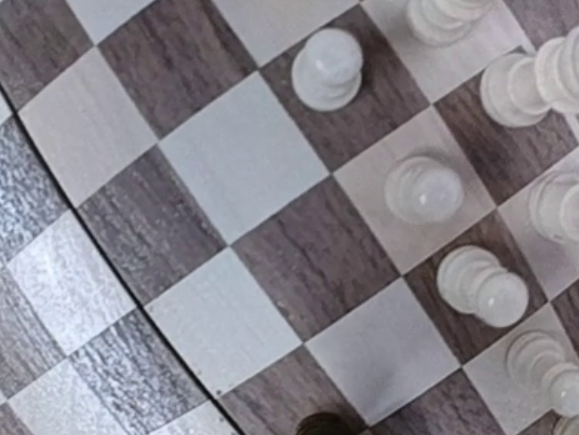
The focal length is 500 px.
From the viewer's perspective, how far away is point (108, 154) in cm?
11.9

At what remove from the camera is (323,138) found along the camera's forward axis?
0.118 meters

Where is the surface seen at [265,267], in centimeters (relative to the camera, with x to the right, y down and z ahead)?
(-0.6, 1.2, 12.2)

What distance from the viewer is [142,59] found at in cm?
11.7

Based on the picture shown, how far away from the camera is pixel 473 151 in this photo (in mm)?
117

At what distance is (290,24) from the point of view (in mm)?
115

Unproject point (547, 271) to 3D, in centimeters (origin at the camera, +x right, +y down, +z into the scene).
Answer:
(6.8, 1.4, 12.0)

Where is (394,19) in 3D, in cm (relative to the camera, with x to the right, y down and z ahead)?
(2.5, -4.8, 11.4)

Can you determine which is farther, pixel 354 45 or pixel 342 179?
pixel 342 179

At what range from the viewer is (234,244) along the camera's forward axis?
121 mm

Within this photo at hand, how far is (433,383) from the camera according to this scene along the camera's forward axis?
0.407 feet

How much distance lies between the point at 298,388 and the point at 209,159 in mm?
62

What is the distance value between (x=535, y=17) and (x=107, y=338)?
14.0 centimetres

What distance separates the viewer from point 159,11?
0.115 m

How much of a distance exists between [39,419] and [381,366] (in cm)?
10.1

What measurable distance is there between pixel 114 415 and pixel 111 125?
0.079 meters

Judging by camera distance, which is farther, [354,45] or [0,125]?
[0,125]

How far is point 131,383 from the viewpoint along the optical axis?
4.97 inches

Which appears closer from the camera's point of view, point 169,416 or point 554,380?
point 554,380

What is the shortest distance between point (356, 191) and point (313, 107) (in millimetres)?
22
